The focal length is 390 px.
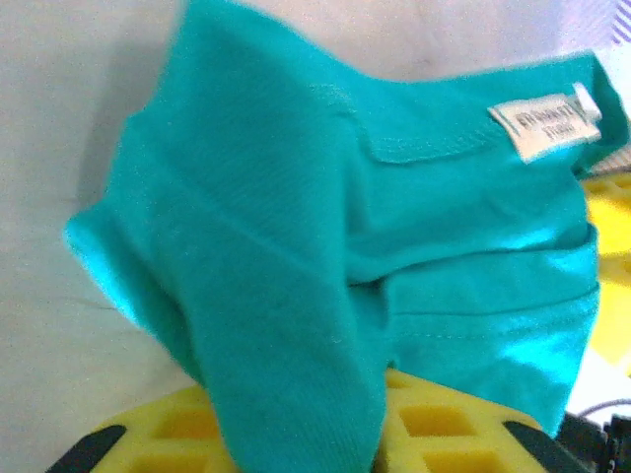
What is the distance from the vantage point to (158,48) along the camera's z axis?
7.1 cm

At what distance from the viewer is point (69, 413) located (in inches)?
2.76

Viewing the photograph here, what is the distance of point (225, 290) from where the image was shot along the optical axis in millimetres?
62

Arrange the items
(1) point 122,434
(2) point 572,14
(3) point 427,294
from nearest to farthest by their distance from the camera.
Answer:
(1) point 122,434 < (3) point 427,294 < (2) point 572,14

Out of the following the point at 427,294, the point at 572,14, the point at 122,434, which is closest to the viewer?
the point at 122,434

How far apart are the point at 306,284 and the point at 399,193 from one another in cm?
5.4

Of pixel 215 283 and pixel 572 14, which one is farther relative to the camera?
pixel 572 14

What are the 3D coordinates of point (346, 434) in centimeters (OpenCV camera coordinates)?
(0.5, 2.9, 5.7)

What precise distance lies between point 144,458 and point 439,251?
85 millimetres

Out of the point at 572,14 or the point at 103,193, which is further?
the point at 572,14

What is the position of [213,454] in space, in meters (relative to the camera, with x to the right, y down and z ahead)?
(-0.014, 0.032, 0.056)

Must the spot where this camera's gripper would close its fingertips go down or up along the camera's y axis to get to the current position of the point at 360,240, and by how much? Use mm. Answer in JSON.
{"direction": "up", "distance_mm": 34}

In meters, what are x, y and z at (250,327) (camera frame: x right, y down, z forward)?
(-0.009, 0.014, 0.061)

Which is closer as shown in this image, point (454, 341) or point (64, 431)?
point (64, 431)

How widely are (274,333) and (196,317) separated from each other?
13 mm

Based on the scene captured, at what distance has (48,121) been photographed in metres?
0.061

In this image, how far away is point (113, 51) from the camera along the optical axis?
66mm

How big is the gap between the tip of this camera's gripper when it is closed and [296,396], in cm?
3.7

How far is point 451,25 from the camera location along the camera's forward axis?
15.7cm

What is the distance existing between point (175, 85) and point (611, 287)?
0.146 m

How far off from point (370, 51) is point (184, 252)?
9.1cm

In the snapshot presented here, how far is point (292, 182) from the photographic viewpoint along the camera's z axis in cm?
6.6

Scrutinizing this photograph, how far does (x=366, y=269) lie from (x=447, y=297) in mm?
28

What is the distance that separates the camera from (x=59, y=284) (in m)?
0.066

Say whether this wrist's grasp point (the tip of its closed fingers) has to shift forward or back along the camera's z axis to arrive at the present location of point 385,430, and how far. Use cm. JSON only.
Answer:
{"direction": "back", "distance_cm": 3.1}

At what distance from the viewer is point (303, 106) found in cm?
7.0

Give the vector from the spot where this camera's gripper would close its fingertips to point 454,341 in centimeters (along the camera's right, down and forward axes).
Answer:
(4.0, -0.6, 1.6)
